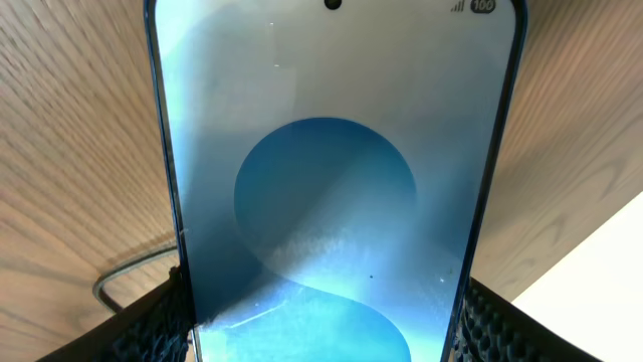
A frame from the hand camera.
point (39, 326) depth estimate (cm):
25
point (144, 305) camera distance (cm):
8
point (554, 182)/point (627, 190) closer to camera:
point (554, 182)
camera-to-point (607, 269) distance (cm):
46
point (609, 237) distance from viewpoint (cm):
45
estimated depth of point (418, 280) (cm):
8
